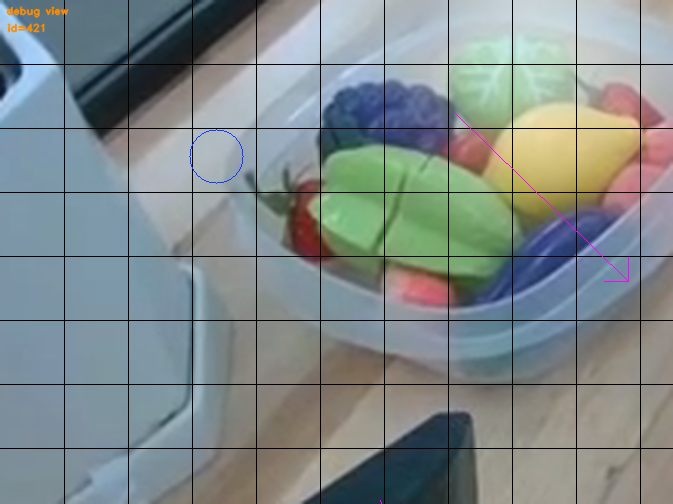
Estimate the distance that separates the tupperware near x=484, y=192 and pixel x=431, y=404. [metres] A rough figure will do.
0.08

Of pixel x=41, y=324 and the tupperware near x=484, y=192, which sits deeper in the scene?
tupperware near x=484, y=192

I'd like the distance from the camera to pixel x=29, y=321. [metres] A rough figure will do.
0.31

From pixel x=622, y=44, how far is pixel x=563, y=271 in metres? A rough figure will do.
0.13

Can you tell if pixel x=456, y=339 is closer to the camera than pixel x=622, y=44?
Yes.

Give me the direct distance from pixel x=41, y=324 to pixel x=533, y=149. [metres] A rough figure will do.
0.17

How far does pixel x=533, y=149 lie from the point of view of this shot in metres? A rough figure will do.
0.36

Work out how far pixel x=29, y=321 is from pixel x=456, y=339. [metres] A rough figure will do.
0.12

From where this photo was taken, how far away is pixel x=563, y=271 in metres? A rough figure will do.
0.31

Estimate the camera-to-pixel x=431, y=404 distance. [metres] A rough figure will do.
0.35

